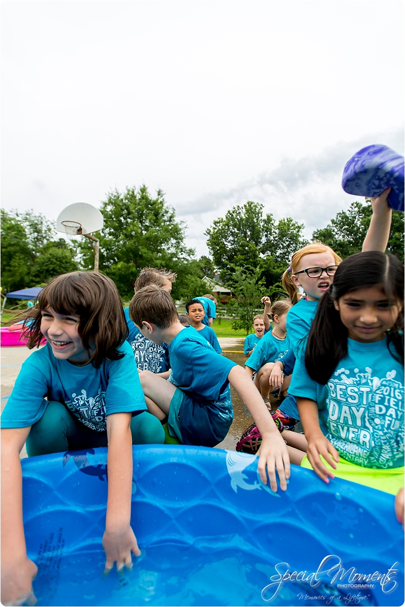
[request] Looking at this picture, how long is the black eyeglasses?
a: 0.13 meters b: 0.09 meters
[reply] a: 0.13 meters
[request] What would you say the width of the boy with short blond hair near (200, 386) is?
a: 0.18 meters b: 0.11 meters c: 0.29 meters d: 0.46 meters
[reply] c: 0.29 meters
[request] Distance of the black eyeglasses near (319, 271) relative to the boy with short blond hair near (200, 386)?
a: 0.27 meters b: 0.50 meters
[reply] b: 0.50 meters
